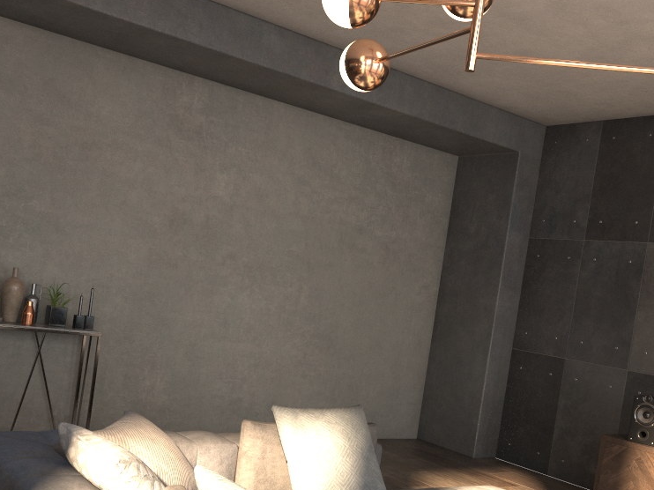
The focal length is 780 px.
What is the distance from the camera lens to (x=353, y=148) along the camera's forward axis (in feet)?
22.4

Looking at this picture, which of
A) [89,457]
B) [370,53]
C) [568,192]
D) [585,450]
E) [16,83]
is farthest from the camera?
[568,192]

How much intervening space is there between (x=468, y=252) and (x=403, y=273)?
25.3 inches

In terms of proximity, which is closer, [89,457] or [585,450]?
[89,457]

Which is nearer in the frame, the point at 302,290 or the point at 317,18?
the point at 317,18

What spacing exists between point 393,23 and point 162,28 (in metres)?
1.45

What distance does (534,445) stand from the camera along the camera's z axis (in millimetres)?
6712

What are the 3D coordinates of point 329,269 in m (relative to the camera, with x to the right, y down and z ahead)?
(0.02, 0.21, 6.73)

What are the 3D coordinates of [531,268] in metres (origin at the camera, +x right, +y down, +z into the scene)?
(1.85, 0.21, 7.06)

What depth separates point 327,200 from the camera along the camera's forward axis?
6.70m

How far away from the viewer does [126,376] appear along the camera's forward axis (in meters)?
5.67

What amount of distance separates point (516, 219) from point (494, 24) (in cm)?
249

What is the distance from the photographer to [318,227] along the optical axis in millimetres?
6650

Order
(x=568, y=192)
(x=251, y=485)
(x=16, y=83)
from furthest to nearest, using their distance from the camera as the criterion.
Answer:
(x=568, y=192) > (x=16, y=83) > (x=251, y=485)

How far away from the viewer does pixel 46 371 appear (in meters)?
5.32

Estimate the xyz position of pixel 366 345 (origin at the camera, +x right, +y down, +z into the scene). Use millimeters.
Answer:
(356, 908, 7019)

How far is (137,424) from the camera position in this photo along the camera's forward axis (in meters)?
3.07

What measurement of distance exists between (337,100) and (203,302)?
1861mm

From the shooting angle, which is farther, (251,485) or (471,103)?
(471,103)

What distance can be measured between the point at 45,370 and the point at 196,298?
124 centimetres

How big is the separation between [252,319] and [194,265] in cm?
69

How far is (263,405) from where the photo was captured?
6391 millimetres

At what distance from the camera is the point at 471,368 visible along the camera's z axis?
7.03m
